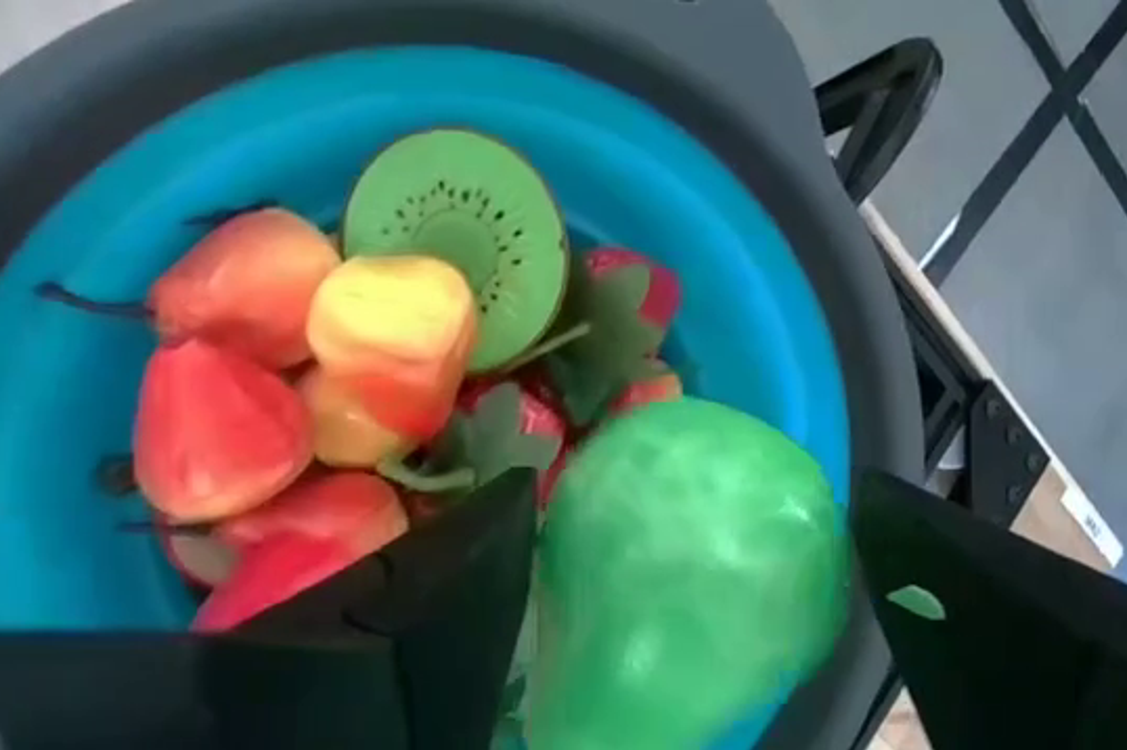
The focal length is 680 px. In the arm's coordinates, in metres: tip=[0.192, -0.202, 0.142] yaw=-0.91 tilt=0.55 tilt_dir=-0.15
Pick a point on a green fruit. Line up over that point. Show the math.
Green fruit: at (683, 566)
Where the gripper would land: (700, 495)
Error right in the picture ≈ -0.009 m
Error up in the picture ≈ -0.008 m
Picture right, in the arm's axes = (cos(yaw), sin(yaw)) = (cos(-0.91), sin(-0.91)) = (0.614, -0.790)
Picture up, in the arm's axes = (-sin(yaw), cos(yaw)) = (0.790, 0.614)
Move = error right × picture right + error up × picture up = -0.009 × (0.614, -0.790) + (-0.008) × (0.790, 0.614) = (-0.012, 0.002) m
Goal = tip + move = (0.192, -0.202) + (-0.012, 0.002) = (0.180, -0.200) m
Distance to move = √((-0.012)² + 0.002²) = 0.012 m
Lined up already (within 0.02 m)? 0.012 < 0.02, so yes
